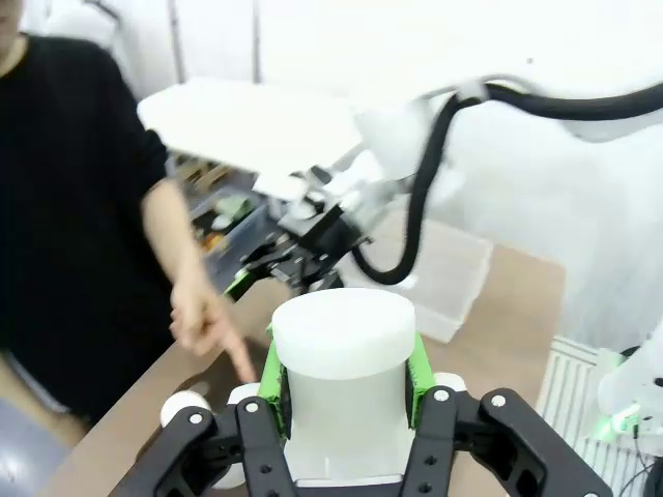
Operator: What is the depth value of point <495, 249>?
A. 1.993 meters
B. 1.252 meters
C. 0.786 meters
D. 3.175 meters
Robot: C. 0.786 meters
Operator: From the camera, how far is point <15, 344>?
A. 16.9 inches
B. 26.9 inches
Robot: A. 16.9 inches
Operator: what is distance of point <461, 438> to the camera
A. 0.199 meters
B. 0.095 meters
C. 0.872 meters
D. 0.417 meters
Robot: B. 0.095 meters
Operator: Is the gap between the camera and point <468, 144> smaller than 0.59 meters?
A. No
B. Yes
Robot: A. No
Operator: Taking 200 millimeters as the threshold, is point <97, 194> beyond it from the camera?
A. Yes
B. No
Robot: A. Yes
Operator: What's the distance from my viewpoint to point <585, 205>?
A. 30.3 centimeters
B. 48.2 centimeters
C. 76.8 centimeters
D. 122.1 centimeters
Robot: D. 122.1 centimeters
